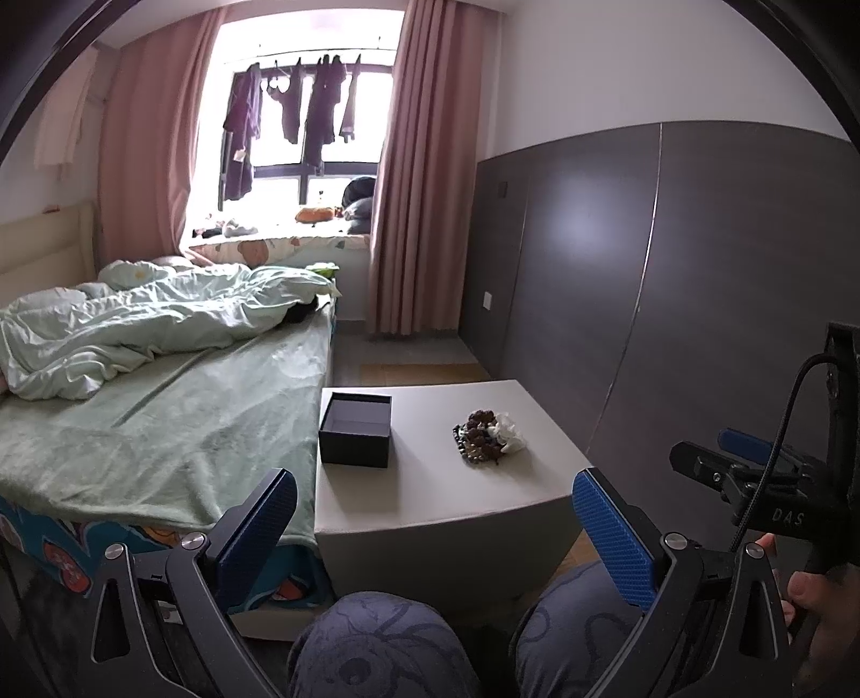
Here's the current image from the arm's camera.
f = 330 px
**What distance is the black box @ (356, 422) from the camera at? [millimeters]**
487 millimeters.

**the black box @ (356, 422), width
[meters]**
0.105 meters.

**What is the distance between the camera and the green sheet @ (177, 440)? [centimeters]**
43.4 centimeters.

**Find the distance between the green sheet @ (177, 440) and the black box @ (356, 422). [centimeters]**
32.8 centimeters.

